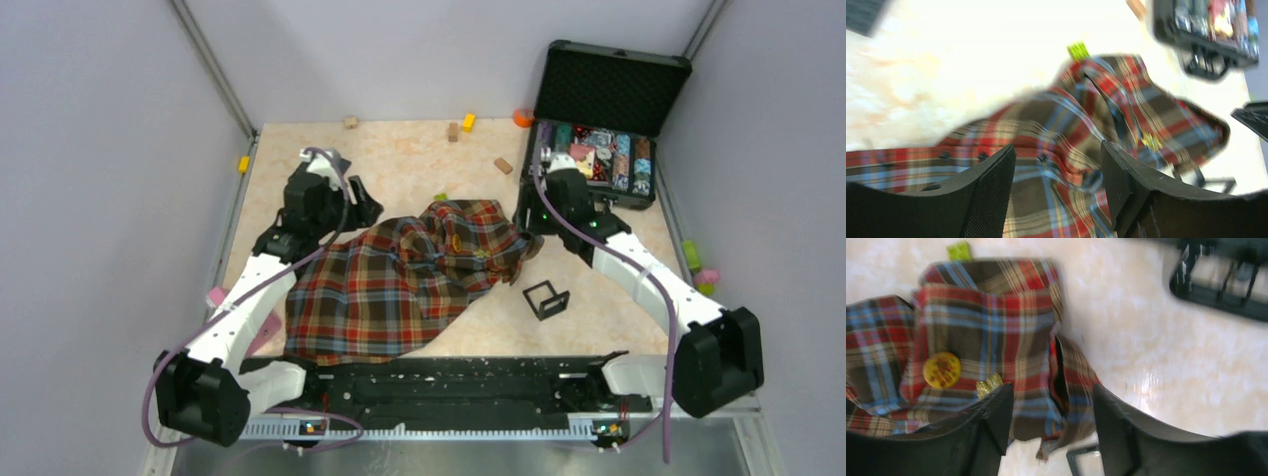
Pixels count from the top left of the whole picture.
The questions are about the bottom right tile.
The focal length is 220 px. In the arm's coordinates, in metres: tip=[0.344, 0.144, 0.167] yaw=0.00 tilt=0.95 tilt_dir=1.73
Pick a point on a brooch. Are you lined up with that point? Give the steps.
Brooch: pixel (941, 369)
Where the gripper would land if lowered straight down: (1062, 384)
Gap right in the image ≈ -0.148 m
Gap up in the image ≈ 0.013 m
Image right, in the arm's axes = (cos(yaw), sin(yaw)) = (cos(0.00), sin(0.00)) = (1.000, 0.000)
Image up, in the arm's axes = (-sin(yaw), cos(yaw)) = (0.000, 1.000)
Move = gap right × image right + gap up × image up = -0.148 × (1.000, 0.000) + 0.013 × (0.000, 1.000) = (-0.148, 0.013) m
Goal = tip + move = (0.344, 0.144) + (-0.148, 0.013) = (0.196, 0.157) m
Distance to move = √((-0.148)² + 0.013²) = 0.149 m
Lined up (within 0.02 m)? 0.149 ≥ 0.02, so no
